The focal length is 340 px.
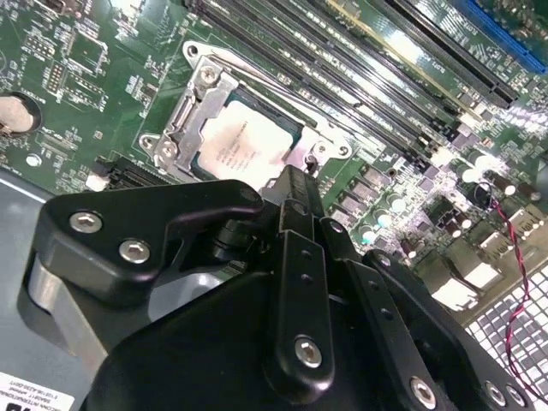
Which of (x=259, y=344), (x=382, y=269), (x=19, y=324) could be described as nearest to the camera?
(x=259, y=344)

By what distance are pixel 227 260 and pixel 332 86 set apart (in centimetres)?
11.1

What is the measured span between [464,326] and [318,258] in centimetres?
16.0

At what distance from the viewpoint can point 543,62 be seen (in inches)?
6.48

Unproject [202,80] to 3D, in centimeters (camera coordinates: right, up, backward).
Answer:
(-3.5, 6.1, -17.0)

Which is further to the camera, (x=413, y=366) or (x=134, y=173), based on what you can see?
(x=134, y=173)

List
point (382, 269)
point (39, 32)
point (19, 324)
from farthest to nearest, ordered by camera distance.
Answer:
point (39, 32) → point (19, 324) → point (382, 269)

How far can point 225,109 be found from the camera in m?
0.175

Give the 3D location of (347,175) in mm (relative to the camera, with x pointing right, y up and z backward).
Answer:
(44, 16, -198)

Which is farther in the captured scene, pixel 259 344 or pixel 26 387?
pixel 26 387

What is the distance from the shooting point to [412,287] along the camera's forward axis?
0.111m

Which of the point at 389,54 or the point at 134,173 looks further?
the point at 134,173

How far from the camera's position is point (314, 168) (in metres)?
0.192

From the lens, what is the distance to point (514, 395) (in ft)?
0.268

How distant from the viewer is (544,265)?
0.593ft

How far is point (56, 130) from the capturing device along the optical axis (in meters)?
0.189

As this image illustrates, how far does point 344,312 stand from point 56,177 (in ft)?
0.631

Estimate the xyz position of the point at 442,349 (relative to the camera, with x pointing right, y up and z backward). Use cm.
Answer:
(4.7, -4.1, -9.4)

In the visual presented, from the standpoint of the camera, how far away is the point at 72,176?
20.2cm

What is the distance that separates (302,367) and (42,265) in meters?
0.057

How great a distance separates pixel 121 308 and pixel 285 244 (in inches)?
1.73

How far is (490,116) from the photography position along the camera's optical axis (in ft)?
0.591

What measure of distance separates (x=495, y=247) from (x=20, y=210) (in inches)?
10.88
